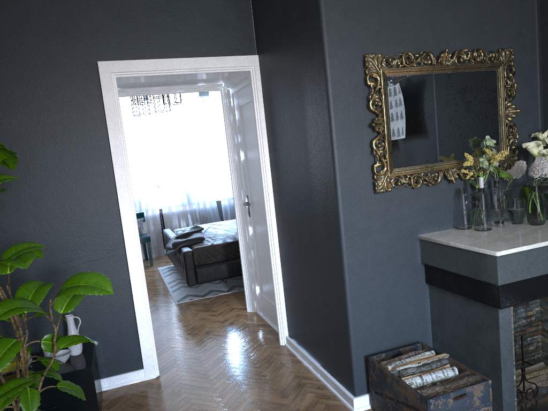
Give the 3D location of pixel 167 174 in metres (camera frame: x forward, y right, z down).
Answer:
(7.90, -1.77, -0.65)

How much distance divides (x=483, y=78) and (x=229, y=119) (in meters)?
2.33

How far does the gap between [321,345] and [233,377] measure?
700 millimetres

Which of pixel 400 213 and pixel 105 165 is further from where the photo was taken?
pixel 105 165

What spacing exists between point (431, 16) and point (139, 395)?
3.05 meters

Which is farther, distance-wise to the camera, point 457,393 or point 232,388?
point 232,388

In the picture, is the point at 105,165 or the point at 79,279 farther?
the point at 105,165

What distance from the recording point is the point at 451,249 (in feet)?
8.48

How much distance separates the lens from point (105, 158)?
10.8 ft

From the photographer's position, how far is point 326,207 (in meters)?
2.79

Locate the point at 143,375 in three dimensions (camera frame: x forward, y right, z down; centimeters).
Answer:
(348, -96, 119)

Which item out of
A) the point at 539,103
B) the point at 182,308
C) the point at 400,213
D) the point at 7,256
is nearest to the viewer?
the point at 7,256

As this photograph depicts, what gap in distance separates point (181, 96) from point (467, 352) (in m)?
6.40

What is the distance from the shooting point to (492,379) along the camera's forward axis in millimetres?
2490

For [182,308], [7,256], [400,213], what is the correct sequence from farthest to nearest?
[182,308]
[400,213]
[7,256]

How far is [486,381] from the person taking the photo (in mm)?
2343

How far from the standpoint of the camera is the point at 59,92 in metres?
3.15

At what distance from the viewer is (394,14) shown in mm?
2656

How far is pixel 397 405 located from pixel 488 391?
0.46m

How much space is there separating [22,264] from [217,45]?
2146mm

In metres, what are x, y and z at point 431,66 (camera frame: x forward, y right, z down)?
(2.72, 0.90, -0.84)

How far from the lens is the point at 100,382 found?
339cm

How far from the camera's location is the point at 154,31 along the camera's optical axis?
3.32 m
